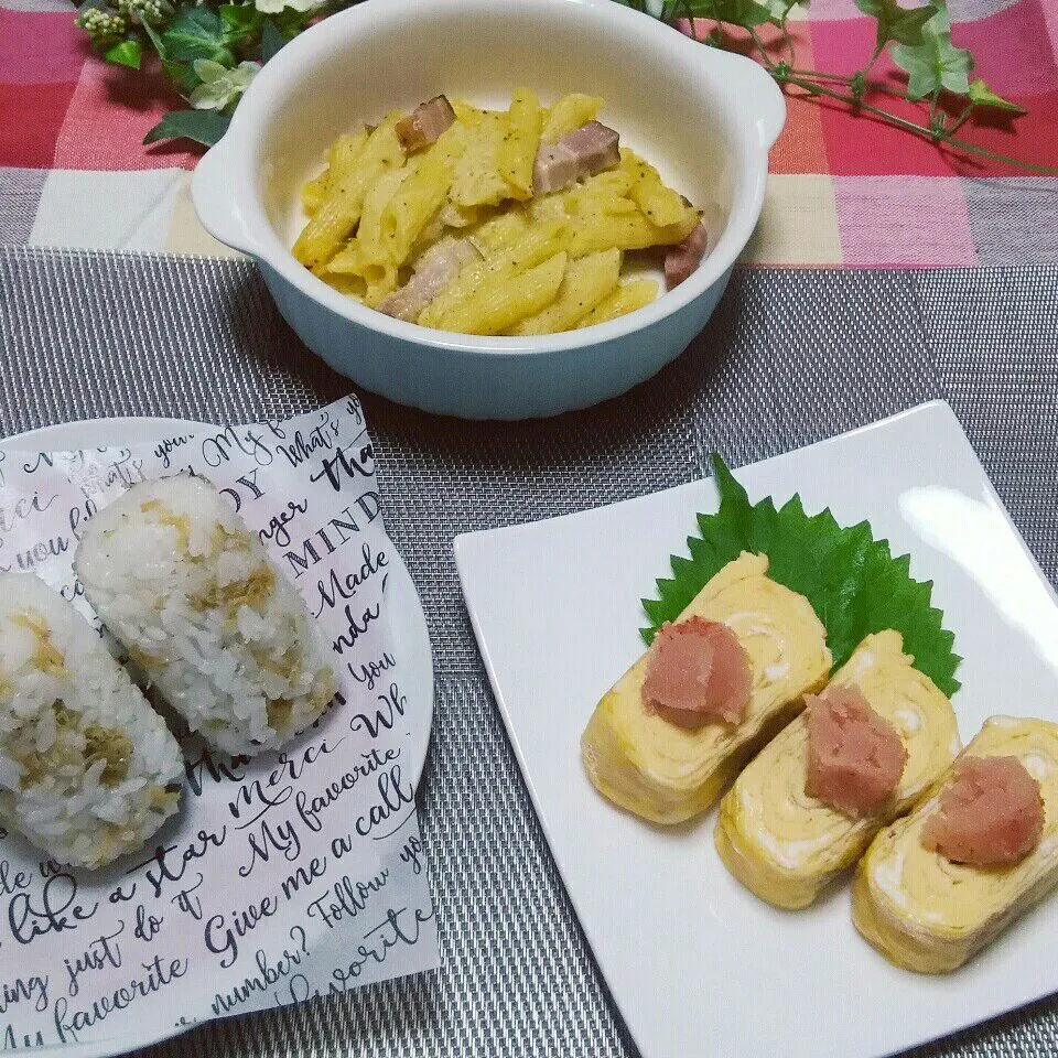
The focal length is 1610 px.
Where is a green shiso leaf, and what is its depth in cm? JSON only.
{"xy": [812, 573], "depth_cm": 46.1}
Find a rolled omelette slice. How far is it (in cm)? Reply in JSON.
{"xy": [805, 823], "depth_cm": 41.1}
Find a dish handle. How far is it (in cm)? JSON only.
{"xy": [220, 200], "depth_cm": 47.2}
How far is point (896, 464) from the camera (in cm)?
48.5
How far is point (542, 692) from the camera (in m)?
0.442
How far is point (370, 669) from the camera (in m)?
0.428
